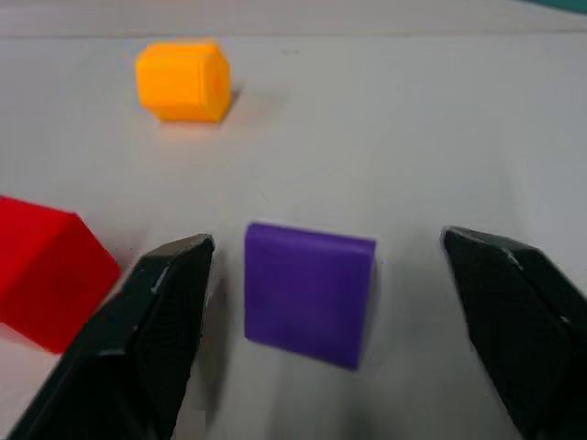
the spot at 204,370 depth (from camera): 90 mm
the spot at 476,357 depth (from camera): 83 mm
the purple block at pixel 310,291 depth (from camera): 84 mm
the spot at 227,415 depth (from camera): 83 mm
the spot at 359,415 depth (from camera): 81 mm
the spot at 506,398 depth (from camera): 71 mm
